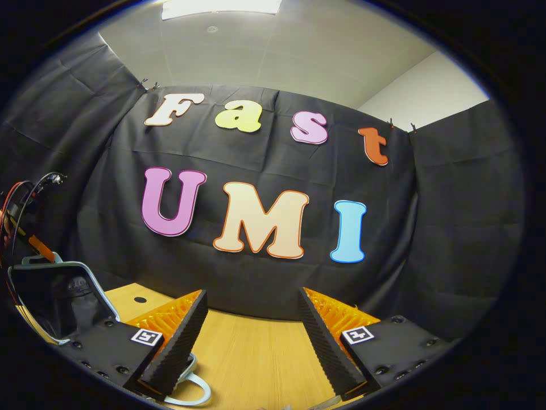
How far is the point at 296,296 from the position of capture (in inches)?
26.26

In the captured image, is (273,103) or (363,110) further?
(363,110)

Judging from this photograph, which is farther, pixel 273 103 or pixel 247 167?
pixel 273 103

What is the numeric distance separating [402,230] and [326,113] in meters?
0.848

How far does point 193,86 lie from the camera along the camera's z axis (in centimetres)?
84.4

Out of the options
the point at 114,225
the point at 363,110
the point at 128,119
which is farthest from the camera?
the point at 363,110

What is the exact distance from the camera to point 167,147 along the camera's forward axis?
0.708 meters

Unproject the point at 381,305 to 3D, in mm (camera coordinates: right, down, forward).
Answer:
(617, 607, 713)

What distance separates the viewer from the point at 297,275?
68.2 centimetres

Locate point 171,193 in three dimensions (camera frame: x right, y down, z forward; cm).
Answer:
(-41.8, -5.8, 66.6)

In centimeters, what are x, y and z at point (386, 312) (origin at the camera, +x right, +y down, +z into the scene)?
(68.4, 68.6, 70.9)

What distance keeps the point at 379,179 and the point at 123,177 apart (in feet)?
4.229

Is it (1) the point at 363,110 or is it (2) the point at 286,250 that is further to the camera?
(1) the point at 363,110

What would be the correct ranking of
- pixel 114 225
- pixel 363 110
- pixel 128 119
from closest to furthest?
pixel 114 225
pixel 128 119
pixel 363 110

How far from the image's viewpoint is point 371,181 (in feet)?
2.706

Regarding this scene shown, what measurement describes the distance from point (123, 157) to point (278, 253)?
0.925 metres

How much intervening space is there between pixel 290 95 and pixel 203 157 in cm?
69.9

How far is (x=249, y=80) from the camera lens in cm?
185.6

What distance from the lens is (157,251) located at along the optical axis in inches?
24.41

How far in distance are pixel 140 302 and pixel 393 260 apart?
1.216m

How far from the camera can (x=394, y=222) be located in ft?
2.574

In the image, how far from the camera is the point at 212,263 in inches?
25.37

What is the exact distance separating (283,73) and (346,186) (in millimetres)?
1975
